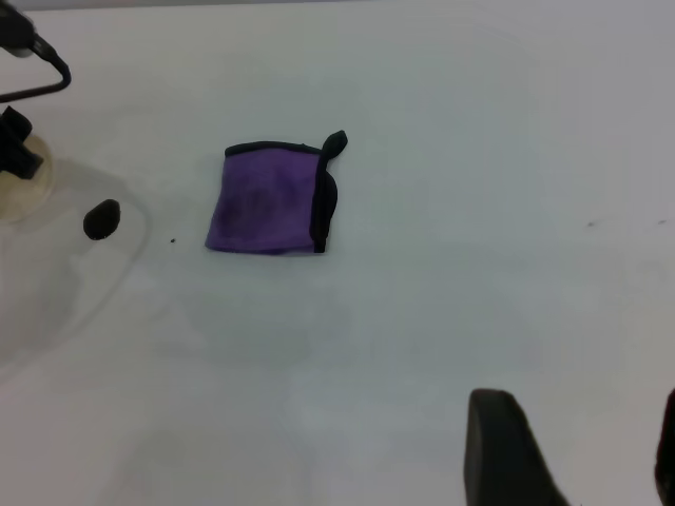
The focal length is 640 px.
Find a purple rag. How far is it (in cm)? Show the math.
Pixel: (277, 200)
Edge pixels: (221, 180), (336, 200)
Apparent size = sqrt((336 - 221)^2 + (200 - 180)^2) = 117 px
Actual size ≈ 11.4 cm
Depth = focal length * actual size / apparent size = 640 * 11.4 / 117 = 62.4 cm
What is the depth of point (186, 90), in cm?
68.3
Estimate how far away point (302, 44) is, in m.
0.699
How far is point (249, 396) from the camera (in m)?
0.504
